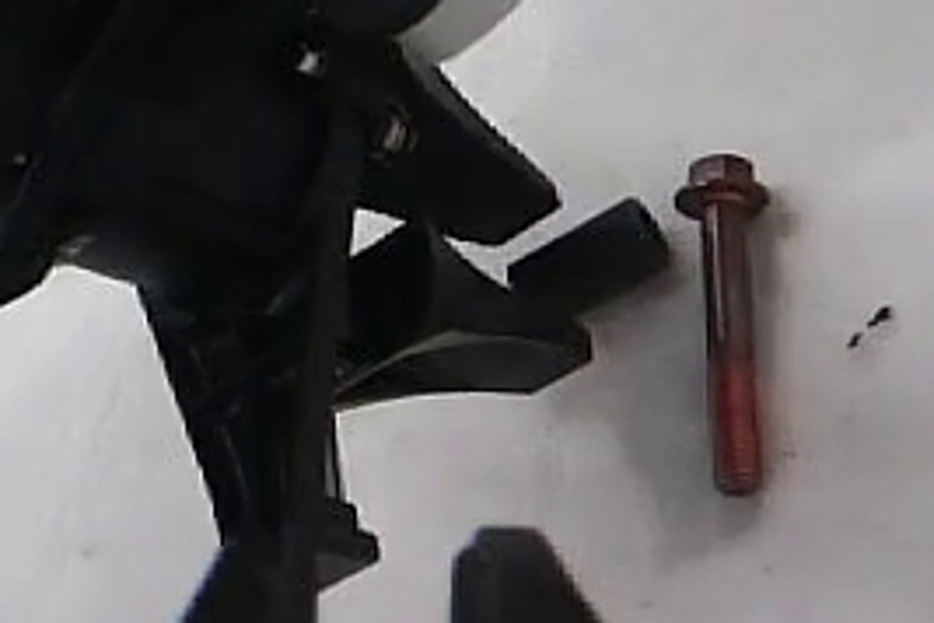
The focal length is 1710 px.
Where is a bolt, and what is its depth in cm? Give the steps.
Position in the image: (725, 197)
Endpoints: (722, 155), (722, 491)
Size in the image = 491 - 155 = 336 px
Real size ≈ 7.2 cm
Depth = focal length * real size / size in the image = 1710 * 7.2 / 336 = 36.6 cm
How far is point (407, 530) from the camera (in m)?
0.395
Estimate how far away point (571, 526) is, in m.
0.371
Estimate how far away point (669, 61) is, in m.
0.415
